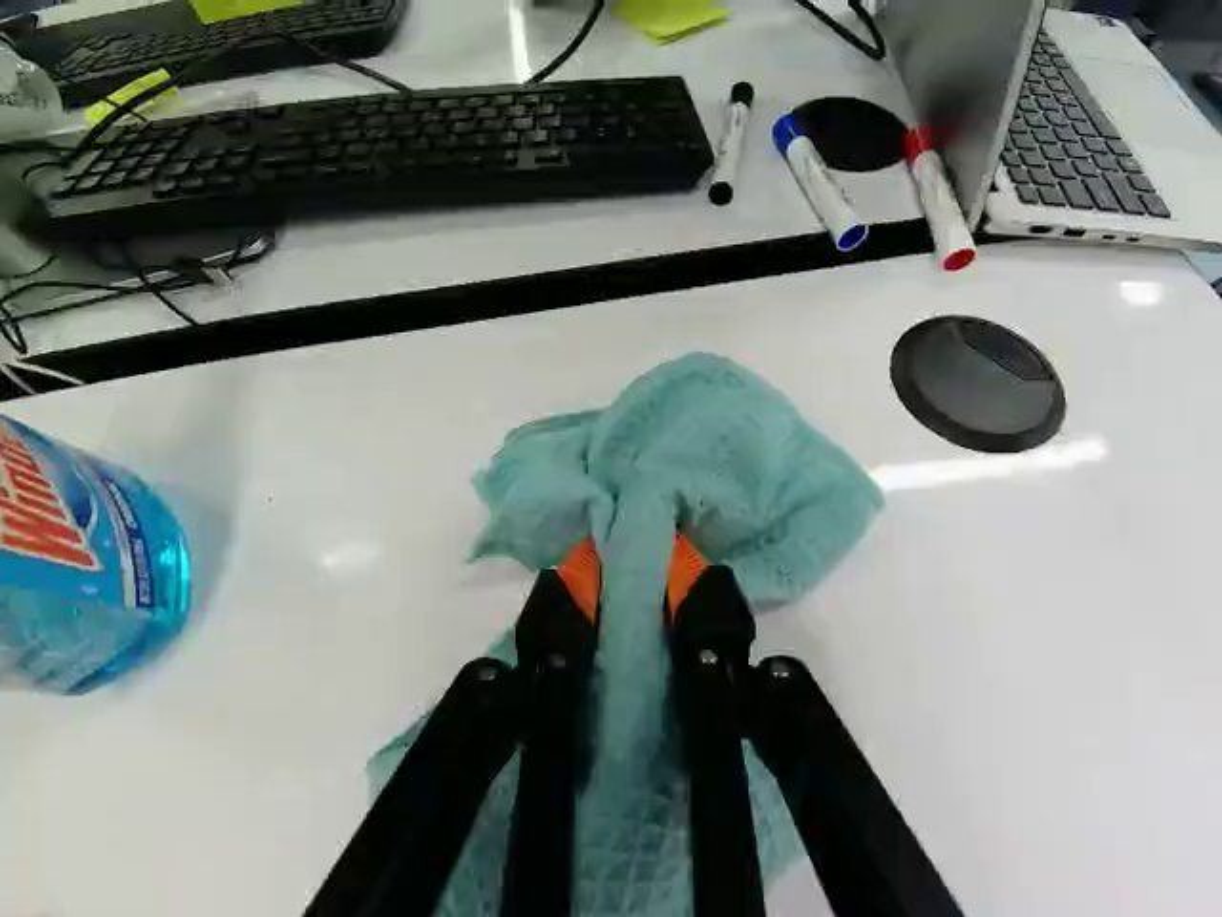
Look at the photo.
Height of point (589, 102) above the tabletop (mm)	26
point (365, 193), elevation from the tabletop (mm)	23
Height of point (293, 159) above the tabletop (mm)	34
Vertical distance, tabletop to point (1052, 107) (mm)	16
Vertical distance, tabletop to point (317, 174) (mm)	34
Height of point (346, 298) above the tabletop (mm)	0
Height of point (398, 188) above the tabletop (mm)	24
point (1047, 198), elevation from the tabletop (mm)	18
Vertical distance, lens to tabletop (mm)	210
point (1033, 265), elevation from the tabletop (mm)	0
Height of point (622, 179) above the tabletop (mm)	17
